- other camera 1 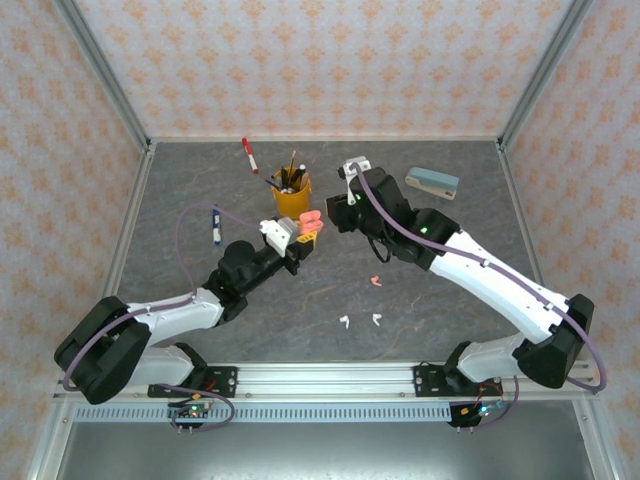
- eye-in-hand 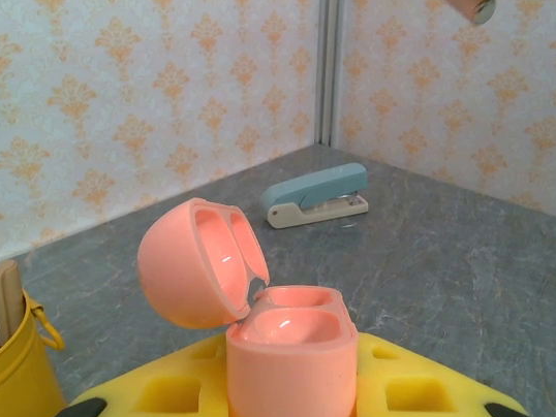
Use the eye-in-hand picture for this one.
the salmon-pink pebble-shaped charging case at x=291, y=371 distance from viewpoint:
6 centimeters
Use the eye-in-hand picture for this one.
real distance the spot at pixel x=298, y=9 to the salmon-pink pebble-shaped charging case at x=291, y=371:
78 centimeters
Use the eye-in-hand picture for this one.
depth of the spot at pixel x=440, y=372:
7 centimeters
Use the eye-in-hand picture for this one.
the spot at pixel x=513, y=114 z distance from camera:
62 centimeters
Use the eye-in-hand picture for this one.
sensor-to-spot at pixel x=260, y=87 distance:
73 centimeters
